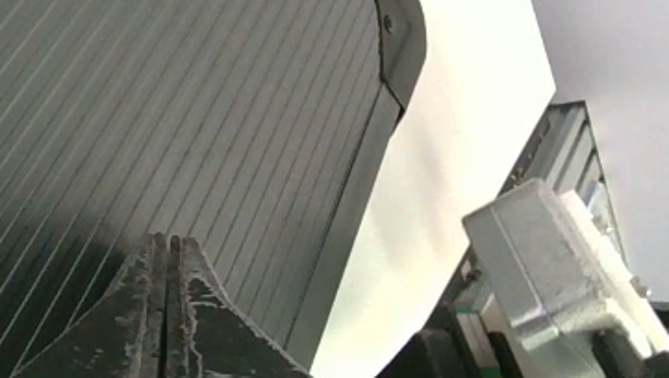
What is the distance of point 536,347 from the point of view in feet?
0.661

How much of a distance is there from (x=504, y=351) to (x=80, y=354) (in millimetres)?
181

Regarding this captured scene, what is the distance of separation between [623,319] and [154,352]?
138 millimetres

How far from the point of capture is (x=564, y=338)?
19.9 cm

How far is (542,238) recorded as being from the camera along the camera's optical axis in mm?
208

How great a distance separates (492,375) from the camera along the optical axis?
24.2 cm

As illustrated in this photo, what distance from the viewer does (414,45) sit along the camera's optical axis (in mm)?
280

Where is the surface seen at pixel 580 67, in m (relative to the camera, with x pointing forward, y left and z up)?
(0.779, -0.219, 0.112)

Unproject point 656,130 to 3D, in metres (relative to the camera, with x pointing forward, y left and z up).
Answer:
(0.785, -0.283, 0.054)

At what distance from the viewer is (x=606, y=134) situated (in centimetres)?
80.2

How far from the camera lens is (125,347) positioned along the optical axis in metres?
0.088

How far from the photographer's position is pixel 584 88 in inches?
30.98

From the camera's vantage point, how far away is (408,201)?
0.465 m

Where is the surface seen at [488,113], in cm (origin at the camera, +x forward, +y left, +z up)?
(58.5, -10.3, 5.3)
